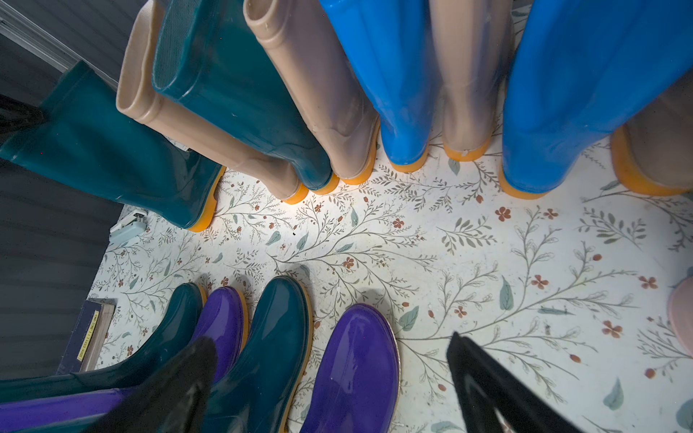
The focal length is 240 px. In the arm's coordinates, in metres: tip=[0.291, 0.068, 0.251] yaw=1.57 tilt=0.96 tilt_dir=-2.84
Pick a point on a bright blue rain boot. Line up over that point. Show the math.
Bright blue rain boot: pixel (602, 55)
Where the gripper would land: (413, 338)
Offset right in the picture ≈ 0.141 m
Offset up in the picture ≈ 0.136 m
Picture right, in the arm's axes = (cos(yaw), sin(yaw)) = (cos(1.57), sin(1.57)) = (0.001, 1.000)
Picture up, in the arm's axes = (-sin(yaw), cos(yaw)) = (-1.000, 0.001)
Move = offset right × picture right + offset up × picture up = 0.141 × (0.001, 1.000) + 0.136 × (-1.000, 0.001) = (-0.136, 0.141) m
New position = tip + move = (0.291, 0.068) + (-0.136, 0.141) = (0.155, 0.209) m
Distance to move = √((-0.136)² + 0.141²) = 0.196 m
Lined up to begin with (within 0.02 m)? 0.196 ≥ 0.02, so no
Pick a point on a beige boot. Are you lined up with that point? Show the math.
Beige boot: pixel (290, 26)
Where the gripper would land: (413, 338)
Offset right in the picture ≈ -0.030 m
Offset up in the picture ≈ 0.189 m
Picture right, in the arm's axes = (cos(yaw), sin(yaw)) = (cos(1.57), sin(1.57)) = (0.001, 1.000)
Picture up, in the arm's axes = (-sin(yaw), cos(yaw)) = (-1.000, 0.001)
Move = offset right × picture right + offset up × picture up = -0.030 × (0.001, 1.000) + 0.189 × (-1.000, 0.001) = (-0.189, -0.030) m
New position = tip + move = (0.291, 0.068) + (-0.189, -0.030) = (0.102, 0.038) m
Distance to move = √((-0.189)² + (-0.030)²) = 0.191 m
Lined up (within 0.02 m)? 0.191 ≥ 0.02, so no
